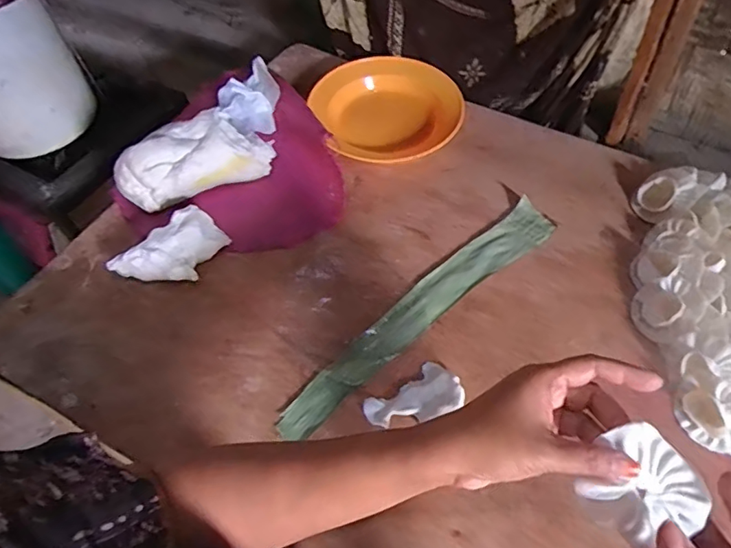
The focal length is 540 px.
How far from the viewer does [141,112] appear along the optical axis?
3.182ft

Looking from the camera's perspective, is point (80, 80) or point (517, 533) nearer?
point (517, 533)

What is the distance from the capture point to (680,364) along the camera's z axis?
54.1 centimetres

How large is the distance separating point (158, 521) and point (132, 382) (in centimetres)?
28.2

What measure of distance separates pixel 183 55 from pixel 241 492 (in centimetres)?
112.8

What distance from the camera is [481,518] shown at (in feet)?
1.664

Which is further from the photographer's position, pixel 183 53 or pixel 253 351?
pixel 183 53

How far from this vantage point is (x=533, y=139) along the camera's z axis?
78.4 centimetres

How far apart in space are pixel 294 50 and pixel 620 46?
1.700 feet

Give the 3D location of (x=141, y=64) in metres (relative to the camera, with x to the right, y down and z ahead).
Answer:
(-0.554, -0.522, 1.387)

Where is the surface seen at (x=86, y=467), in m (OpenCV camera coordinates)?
(-0.168, 0.117, 0.340)

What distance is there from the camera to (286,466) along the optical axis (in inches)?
14.57

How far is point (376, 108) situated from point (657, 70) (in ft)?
1.343

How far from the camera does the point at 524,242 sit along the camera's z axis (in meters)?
0.673

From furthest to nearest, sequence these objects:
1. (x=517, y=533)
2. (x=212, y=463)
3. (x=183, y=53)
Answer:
1. (x=183, y=53)
2. (x=517, y=533)
3. (x=212, y=463)

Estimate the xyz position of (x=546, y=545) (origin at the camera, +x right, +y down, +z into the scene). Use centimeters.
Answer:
(16.6, 24.9, 48.8)

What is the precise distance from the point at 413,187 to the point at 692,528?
520 mm

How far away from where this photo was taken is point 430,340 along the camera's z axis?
0.608 meters

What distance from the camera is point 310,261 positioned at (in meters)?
0.679

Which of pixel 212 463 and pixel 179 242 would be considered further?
pixel 179 242

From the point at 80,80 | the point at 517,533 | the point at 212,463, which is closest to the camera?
the point at 212,463

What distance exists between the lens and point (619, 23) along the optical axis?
63.6cm

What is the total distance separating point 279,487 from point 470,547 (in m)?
0.229
